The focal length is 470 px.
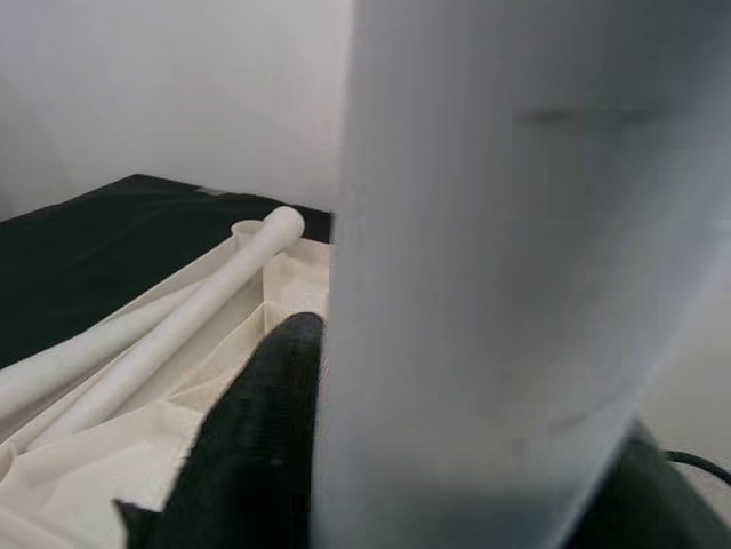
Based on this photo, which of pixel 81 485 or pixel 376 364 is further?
pixel 81 485

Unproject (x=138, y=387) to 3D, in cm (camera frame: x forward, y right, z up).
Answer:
(36.5, -18.2, -8.8)

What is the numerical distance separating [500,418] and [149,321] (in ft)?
1.506

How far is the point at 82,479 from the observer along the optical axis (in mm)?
301

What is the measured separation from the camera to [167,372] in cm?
38.5

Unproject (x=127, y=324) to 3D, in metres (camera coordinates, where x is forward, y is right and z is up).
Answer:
(0.452, -0.237, -0.048)

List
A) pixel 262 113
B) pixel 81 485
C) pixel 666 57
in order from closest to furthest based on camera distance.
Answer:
pixel 666 57, pixel 81 485, pixel 262 113

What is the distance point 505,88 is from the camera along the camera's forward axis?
0.047 m

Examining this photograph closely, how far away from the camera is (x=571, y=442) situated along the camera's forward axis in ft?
0.207

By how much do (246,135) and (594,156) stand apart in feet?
2.715

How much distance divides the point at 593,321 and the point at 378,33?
4.3cm

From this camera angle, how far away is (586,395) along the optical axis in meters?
0.060

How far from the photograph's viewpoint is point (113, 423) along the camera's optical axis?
1.085ft

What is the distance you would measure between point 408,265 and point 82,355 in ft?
1.503

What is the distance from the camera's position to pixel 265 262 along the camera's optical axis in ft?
1.698

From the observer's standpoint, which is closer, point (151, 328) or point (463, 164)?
point (463, 164)

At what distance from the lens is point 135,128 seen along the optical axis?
0.839 m

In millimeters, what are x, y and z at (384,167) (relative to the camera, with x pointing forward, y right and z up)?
(57, 2, 13)

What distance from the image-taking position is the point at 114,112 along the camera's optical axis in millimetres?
831

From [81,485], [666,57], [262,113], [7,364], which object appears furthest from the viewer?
[262,113]

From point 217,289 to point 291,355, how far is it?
41.3 centimetres

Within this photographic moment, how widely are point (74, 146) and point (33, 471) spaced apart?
77.3cm

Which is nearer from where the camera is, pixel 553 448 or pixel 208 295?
pixel 553 448
